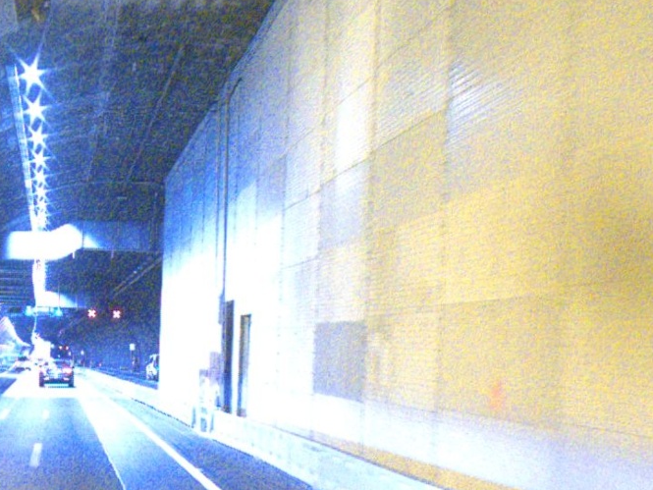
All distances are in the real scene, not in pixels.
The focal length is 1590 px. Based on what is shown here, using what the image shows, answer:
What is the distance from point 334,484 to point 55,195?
4648 cm

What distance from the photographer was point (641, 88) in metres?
11.4

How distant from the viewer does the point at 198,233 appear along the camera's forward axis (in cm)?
4633

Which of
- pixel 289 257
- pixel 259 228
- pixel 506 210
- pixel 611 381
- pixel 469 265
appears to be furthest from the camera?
pixel 259 228

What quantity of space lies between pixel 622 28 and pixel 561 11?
64.2 inches

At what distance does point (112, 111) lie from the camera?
43702 millimetres

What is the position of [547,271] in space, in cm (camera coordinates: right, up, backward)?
(178, -21, -1327)

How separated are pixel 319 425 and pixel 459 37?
8738 mm

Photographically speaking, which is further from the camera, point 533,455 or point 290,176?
point 290,176

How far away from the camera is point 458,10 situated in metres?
16.7

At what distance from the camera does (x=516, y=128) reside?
1438cm

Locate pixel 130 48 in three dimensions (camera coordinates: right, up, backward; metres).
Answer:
(-4.32, 4.11, -34.88)

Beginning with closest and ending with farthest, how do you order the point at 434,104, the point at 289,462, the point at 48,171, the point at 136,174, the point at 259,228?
the point at 434,104
the point at 289,462
the point at 259,228
the point at 48,171
the point at 136,174

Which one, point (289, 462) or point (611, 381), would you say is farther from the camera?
point (289, 462)

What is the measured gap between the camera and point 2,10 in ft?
85.9

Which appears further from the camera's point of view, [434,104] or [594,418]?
[434,104]

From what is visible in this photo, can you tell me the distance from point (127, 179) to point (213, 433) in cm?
2968

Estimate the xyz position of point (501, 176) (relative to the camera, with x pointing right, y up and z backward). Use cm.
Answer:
(156, 58, -1477)

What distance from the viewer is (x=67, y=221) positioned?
77171 mm

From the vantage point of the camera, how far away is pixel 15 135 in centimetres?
4272

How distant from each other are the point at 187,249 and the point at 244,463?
26.7 meters

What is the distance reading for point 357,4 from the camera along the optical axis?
22.5 metres

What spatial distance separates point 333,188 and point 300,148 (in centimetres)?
356
